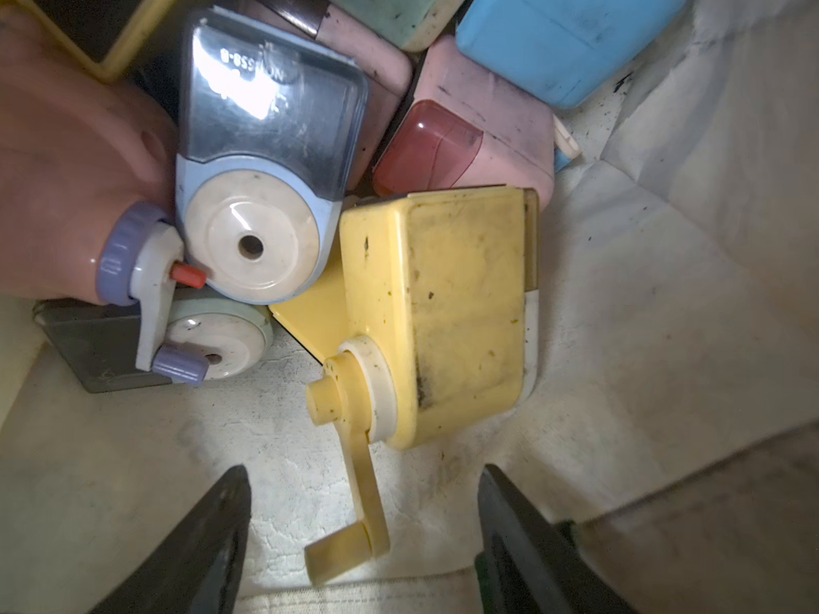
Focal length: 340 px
Image-frame vertical shift to point the gripper at the yellow sharpener at [415, 316]	up
the yellow sharpener at [415, 316] lateral side vs the fingertips	right
forward TCP travel left to the yellow sharpener at [415, 316]	31 mm
